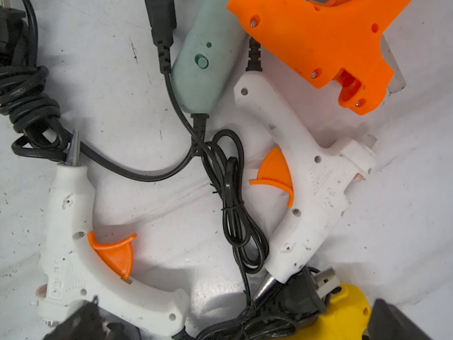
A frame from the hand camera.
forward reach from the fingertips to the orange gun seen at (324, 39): 105mm
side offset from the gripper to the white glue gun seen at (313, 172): 47mm to the right
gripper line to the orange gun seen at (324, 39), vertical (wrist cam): 73mm up
